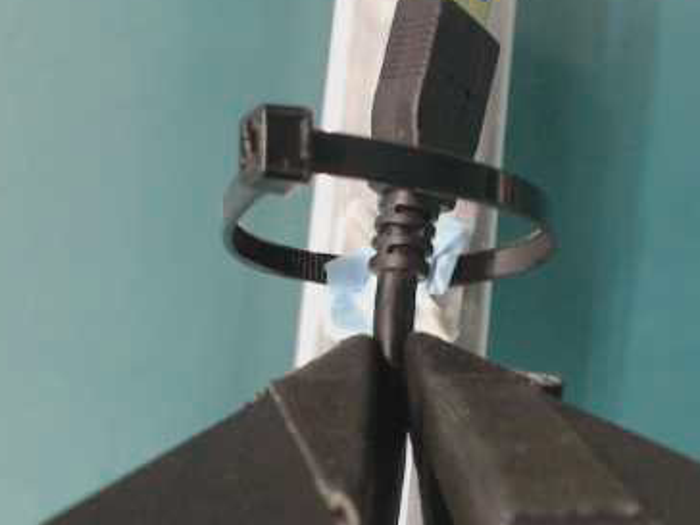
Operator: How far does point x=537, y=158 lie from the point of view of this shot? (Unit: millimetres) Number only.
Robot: 226
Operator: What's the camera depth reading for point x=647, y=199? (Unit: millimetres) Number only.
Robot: 226
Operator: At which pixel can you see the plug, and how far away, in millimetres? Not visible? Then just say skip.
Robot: x=437, y=60, 163 mm
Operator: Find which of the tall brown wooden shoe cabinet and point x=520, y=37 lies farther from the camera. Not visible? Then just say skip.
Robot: skip
